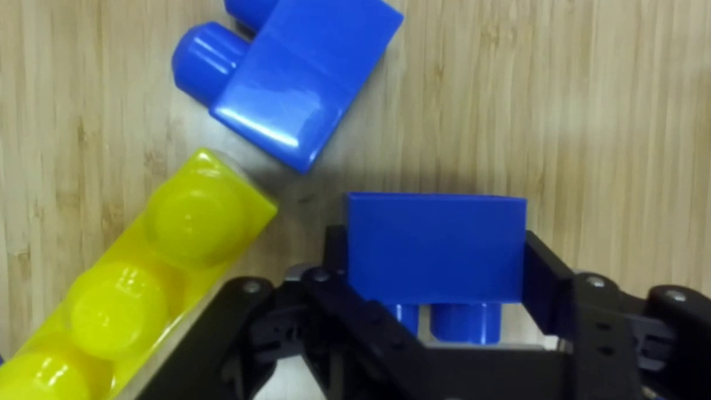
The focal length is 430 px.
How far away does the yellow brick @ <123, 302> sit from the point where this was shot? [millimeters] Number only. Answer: 113
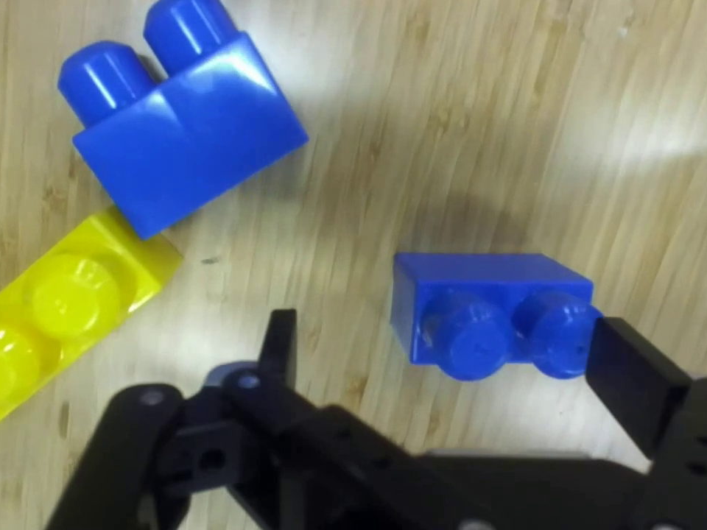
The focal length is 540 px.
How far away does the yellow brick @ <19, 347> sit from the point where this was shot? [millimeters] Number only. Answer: 155
